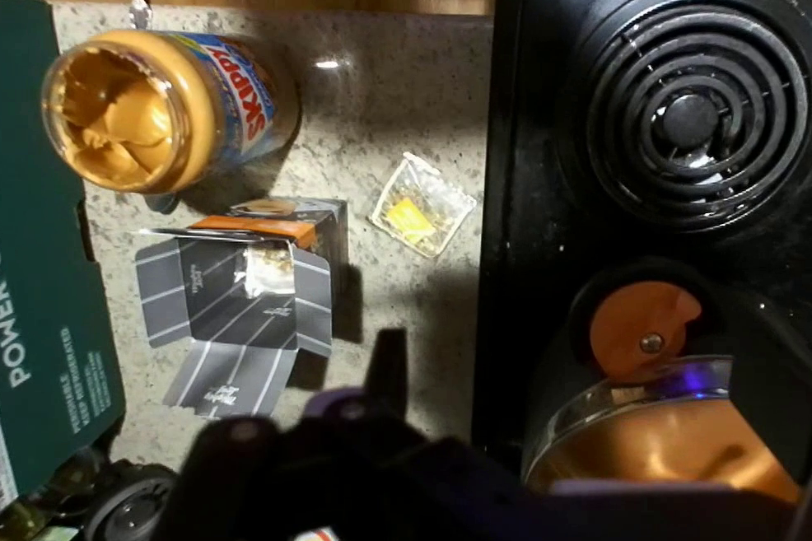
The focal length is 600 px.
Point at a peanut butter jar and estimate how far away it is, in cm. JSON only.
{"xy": [213, 105], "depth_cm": 37.8}
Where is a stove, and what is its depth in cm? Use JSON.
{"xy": [703, 128], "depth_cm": 42.5}
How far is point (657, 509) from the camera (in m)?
0.092
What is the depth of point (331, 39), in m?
0.492
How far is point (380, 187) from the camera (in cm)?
52.7
